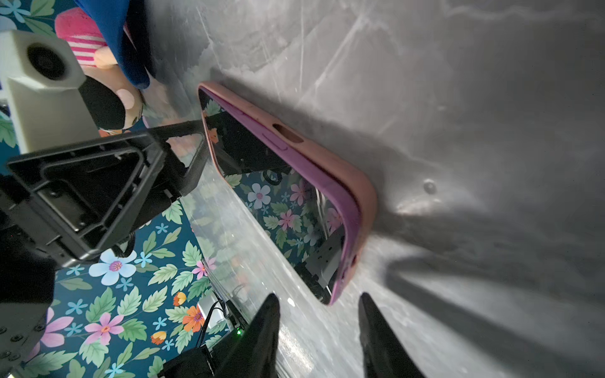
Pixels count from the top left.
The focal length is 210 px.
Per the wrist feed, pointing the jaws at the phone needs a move up.
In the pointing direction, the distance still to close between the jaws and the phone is 1.3 inches.
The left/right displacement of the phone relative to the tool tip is 0.1 inches left.
